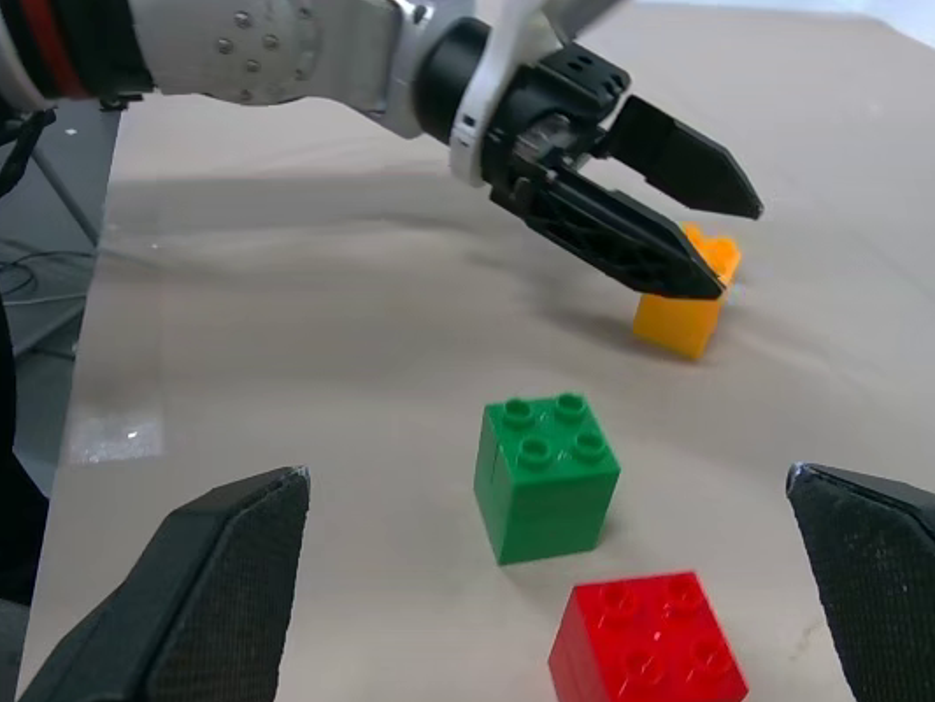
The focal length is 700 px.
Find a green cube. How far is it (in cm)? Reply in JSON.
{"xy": [546, 472], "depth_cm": 17.7}
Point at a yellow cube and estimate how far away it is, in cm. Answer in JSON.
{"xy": [686, 318], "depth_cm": 26.6}
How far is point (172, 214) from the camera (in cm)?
32.0
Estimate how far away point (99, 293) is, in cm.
27.5
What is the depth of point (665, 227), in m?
0.234
